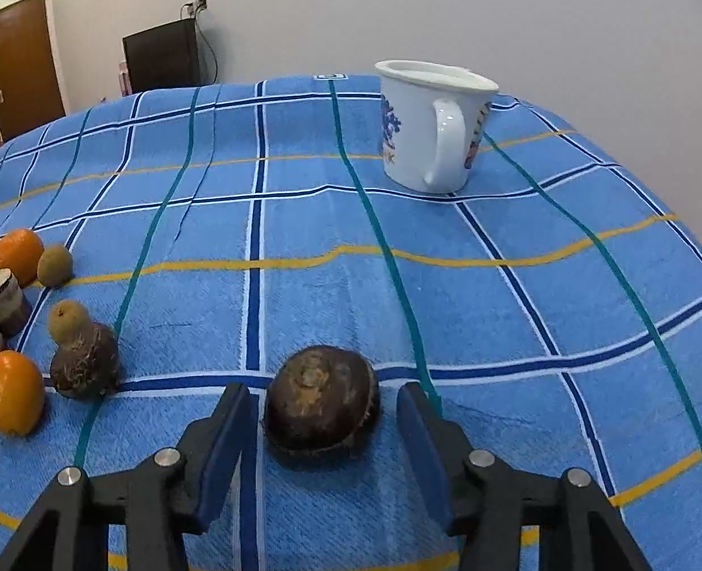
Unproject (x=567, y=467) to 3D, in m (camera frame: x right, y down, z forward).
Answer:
(0.094, 0.074, 0.111)

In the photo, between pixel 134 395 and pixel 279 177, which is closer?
pixel 134 395

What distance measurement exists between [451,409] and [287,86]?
1.134ft

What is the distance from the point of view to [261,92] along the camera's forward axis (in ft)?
1.06

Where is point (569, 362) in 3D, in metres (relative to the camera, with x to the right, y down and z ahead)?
(0.116, 0.039, 0.154)

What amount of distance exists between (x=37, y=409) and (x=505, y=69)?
126.3 centimetres

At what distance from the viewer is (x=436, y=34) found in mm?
924

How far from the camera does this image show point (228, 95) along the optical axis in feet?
1.05

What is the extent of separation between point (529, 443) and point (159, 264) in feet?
0.72

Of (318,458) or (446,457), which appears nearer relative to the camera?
(446,457)

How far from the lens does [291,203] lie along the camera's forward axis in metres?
0.24

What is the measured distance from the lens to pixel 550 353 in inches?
6.26

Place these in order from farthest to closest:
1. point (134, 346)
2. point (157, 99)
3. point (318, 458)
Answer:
point (157, 99) → point (134, 346) → point (318, 458)

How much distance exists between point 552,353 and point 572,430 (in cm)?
4.5

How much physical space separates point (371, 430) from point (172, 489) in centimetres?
7.7

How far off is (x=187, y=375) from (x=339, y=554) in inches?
3.86

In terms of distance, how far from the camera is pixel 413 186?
27.3cm

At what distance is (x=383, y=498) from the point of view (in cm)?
10.4

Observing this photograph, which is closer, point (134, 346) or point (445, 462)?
point (445, 462)

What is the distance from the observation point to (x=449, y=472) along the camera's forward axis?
71 millimetres

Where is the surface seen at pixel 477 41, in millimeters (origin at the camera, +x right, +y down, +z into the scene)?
(426, -788, 870)

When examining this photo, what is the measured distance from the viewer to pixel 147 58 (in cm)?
146.2

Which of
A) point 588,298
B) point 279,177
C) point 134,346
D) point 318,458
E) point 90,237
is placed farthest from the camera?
point 279,177
